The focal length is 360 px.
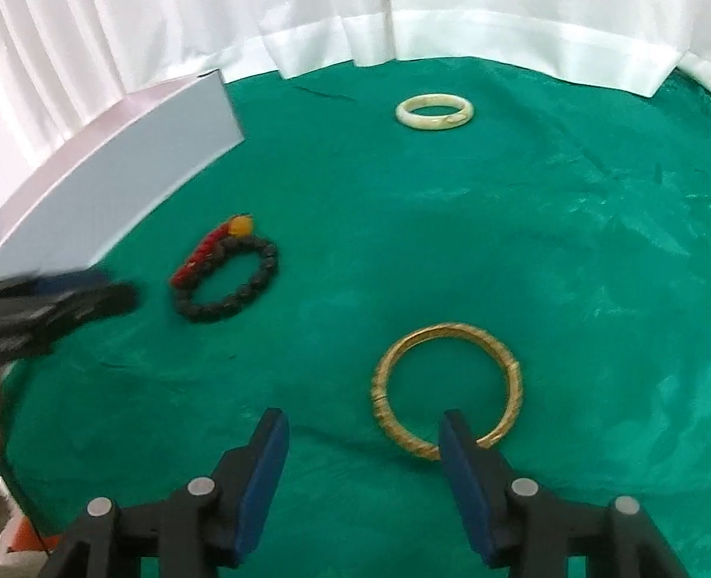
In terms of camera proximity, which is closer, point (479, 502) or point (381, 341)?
point (479, 502)

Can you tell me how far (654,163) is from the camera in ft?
0.755

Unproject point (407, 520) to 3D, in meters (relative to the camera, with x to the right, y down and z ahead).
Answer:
(0.021, 0.092, 0.122)

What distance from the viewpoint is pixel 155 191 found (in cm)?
33.2

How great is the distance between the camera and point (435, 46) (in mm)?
461

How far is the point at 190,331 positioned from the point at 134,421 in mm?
68

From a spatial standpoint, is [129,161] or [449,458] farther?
[129,161]

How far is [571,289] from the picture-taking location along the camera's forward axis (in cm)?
17.3

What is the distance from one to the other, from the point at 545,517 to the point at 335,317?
0.150 m

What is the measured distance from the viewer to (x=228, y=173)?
1.131 ft

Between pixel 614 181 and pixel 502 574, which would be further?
pixel 614 181

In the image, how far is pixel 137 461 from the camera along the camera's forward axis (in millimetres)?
155

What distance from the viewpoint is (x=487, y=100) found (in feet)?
1.098

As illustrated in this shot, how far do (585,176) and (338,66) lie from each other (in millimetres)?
459

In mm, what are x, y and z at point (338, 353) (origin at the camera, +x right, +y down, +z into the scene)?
(-8, 32, 179)

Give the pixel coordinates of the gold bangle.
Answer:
(447, 390)

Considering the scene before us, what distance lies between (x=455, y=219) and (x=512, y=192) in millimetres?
53

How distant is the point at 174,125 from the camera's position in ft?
1.036
